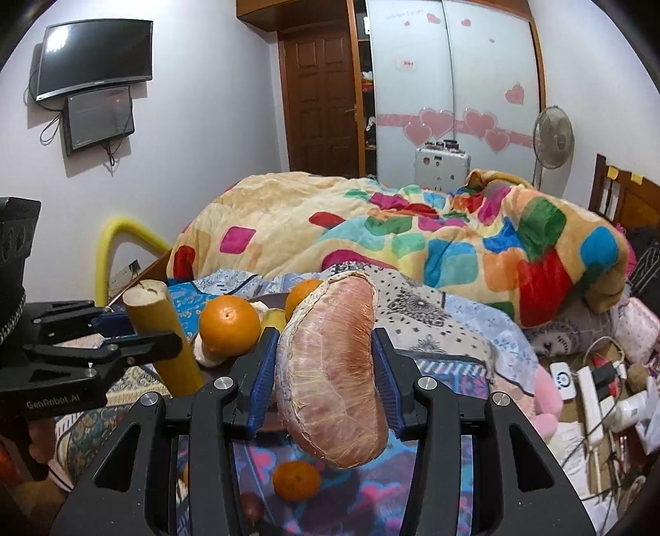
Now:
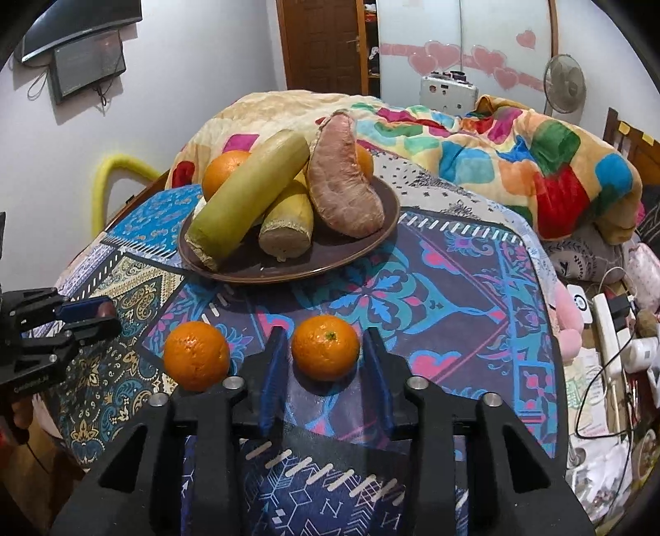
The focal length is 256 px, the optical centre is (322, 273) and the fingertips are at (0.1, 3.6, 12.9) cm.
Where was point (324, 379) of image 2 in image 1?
[295, 500]
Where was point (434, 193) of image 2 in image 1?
[406, 329]
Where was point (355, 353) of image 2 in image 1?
[317, 487]
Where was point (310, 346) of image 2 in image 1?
[285, 483]
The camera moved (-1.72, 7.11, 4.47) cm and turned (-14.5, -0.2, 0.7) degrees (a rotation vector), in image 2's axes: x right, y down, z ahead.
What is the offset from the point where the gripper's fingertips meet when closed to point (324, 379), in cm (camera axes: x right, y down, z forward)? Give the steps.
In image 1: (295, 500)
Lens distortion: too large to triangulate
Estimated depth ~ 11.3 cm
Right of the camera ~ 0.1 cm
Down from the camera ~ 5.0 cm
Offset = (right, down, depth) - fingertips = (0.1, 5.0, 11.3) - (0.1, 3.6, 12.9) = (0.0, 1.4, -1.6) cm
Between the fingers? yes
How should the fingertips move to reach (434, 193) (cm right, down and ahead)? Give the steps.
In image 1: (406, 329)
Lens distortion: too large to triangulate
Estimated depth ~ 22.6 cm
Right of the camera ~ 11.0 cm
Down from the camera ~ -7.9 cm
Offset = (right, down, depth) - fingertips = (11.0, -7.9, 22.6) - (0.1, 3.6, 12.9) = (10.9, -11.5, 9.7) cm
Between the fingers? no
